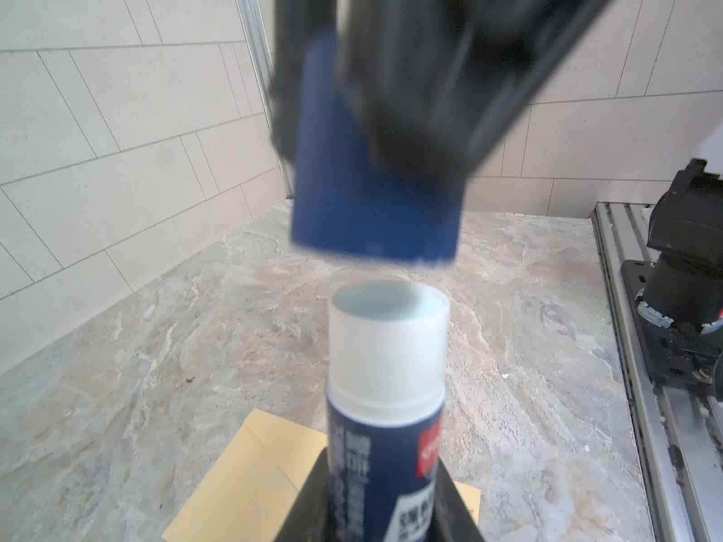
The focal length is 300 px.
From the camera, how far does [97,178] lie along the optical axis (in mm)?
521

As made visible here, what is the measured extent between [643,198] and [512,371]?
0.48 meters

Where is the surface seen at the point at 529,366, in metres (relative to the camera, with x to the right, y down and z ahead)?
(0.176, 0.094, 0.305)

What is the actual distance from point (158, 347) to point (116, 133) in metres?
0.36

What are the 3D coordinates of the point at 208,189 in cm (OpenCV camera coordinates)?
(-33.2, -16.5, 68.5)

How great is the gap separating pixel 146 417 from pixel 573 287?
533 mm

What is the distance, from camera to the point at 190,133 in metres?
0.64

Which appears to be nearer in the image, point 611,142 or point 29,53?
point 29,53

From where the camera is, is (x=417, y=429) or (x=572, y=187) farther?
(x=572, y=187)

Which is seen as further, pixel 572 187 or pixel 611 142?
pixel 572 187

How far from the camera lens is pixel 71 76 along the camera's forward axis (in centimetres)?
48.4

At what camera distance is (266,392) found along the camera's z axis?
1.075 feet

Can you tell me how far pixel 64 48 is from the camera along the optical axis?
0.48m

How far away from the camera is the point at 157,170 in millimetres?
595

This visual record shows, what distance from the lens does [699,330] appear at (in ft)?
0.94

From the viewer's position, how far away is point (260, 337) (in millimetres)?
402

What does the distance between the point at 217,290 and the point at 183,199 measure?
245 millimetres

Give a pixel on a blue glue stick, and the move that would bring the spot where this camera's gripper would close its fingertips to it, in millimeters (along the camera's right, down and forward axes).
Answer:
(386,422), offset (2, -30, -38)
